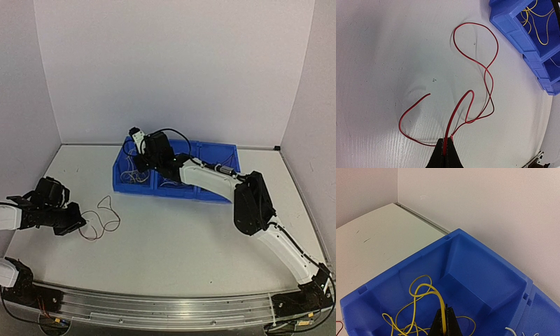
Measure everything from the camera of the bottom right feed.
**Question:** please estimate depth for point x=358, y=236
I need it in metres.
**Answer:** 0.295 m.

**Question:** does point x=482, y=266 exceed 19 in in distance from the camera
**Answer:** No.

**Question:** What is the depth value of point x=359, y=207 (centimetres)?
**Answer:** 35.7 cm.

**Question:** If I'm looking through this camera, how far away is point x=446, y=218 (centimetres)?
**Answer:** 38.6 cm.

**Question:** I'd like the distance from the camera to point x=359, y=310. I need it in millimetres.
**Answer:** 104 mm.

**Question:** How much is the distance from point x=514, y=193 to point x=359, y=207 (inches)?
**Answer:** 20.0 in.

